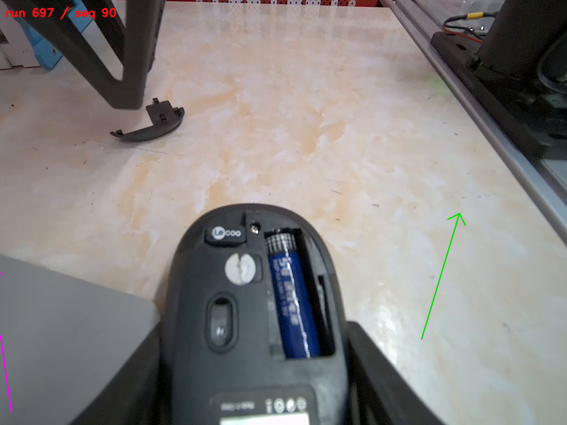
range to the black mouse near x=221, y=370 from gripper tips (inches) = 1
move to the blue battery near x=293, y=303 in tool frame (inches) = 0 to the right; 1 up; 0 back
